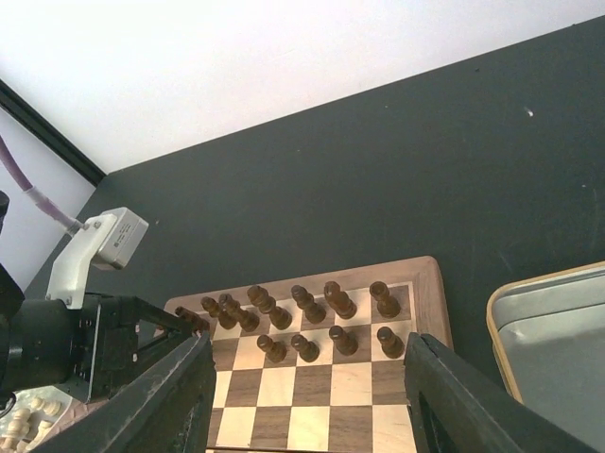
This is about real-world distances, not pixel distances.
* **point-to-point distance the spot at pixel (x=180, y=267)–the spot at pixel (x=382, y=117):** 33.1 cm
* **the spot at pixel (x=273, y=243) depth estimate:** 43.0 cm
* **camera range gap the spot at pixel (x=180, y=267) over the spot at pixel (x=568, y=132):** 14.0 cm
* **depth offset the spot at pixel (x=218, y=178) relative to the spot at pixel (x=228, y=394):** 28.4 cm
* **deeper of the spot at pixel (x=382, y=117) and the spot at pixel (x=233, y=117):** the spot at pixel (x=233, y=117)
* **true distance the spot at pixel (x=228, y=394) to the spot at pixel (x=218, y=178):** 36.2 cm
